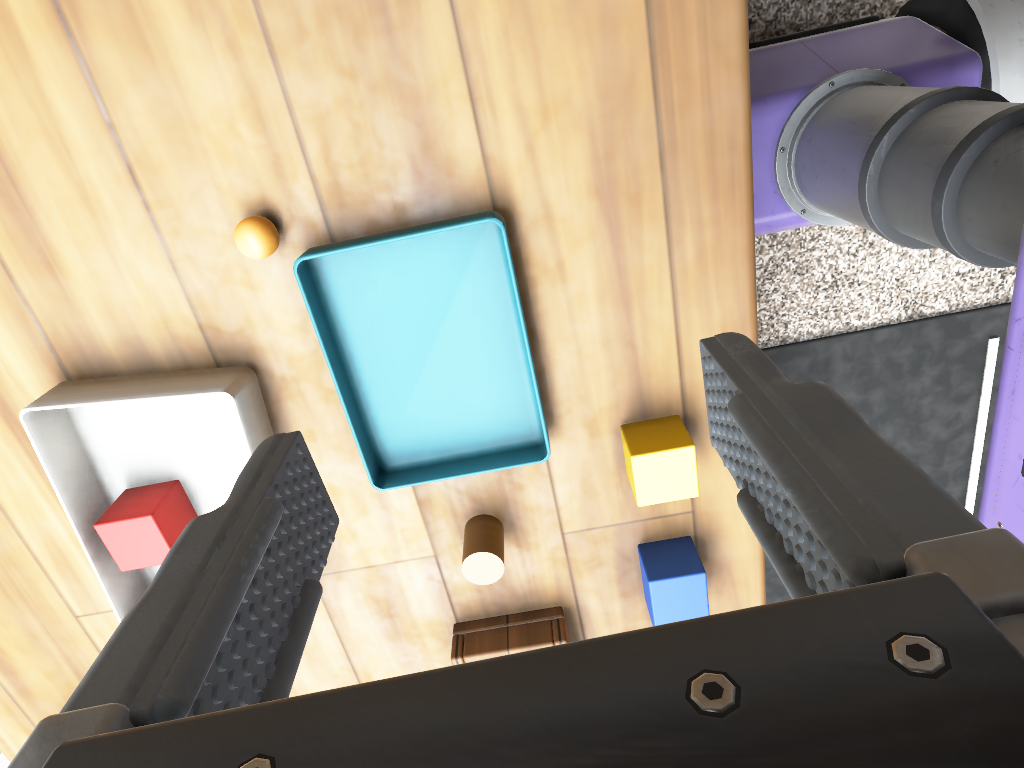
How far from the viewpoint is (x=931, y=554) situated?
7.4 centimetres

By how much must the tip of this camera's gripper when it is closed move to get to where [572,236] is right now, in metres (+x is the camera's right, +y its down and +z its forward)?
(0.045, -0.120, 0.309)

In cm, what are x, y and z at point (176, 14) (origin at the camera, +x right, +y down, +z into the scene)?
(-21.0, -23.1, 39.6)

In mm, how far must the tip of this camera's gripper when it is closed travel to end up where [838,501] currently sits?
80

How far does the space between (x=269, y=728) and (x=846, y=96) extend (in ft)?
3.02

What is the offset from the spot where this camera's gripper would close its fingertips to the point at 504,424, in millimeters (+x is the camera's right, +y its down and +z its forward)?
(-5, 21, 374)

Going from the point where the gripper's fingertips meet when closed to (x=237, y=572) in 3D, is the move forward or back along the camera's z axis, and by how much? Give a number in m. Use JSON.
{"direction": "back", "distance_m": 0.046}

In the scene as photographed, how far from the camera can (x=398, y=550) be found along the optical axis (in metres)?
0.59

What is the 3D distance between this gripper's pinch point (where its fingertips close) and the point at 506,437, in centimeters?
38.1

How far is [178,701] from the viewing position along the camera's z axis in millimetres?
86

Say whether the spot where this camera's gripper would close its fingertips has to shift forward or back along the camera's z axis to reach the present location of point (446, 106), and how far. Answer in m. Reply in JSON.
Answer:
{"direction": "forward", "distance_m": 0.269}

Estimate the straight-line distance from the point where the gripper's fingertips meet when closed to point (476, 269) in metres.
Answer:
0.33

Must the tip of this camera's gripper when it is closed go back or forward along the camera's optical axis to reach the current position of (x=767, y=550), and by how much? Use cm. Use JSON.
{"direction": "back", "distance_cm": 3.8}

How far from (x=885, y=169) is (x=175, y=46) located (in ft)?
2.13

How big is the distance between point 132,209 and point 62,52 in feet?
0.33

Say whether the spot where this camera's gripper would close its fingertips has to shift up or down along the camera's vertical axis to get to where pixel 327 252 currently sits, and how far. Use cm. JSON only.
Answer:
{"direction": "up", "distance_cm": 10.2}

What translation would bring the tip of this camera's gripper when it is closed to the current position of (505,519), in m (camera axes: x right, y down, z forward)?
(-0.005, 0.110, 0.421)

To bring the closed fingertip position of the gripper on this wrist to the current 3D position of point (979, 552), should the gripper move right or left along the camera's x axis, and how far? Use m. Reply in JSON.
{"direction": "right", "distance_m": 0.054}

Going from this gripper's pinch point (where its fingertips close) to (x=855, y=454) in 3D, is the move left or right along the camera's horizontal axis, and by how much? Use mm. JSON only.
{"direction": "right", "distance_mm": 52}

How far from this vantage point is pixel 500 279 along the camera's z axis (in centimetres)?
47.2
